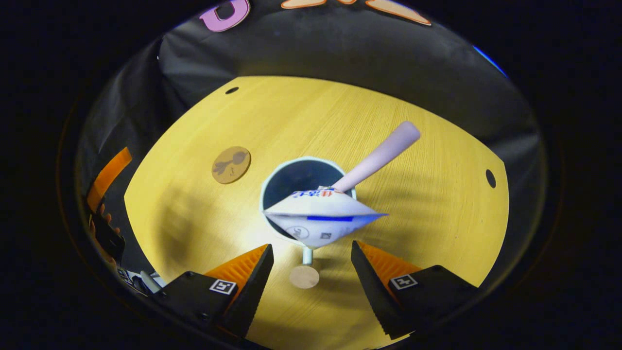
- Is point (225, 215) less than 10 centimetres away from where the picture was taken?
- No
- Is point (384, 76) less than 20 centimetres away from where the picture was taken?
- No
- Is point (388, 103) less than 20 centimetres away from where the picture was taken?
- No
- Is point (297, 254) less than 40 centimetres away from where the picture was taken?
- Yes
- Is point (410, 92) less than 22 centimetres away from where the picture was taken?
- No
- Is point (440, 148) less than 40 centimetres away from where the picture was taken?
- Yes
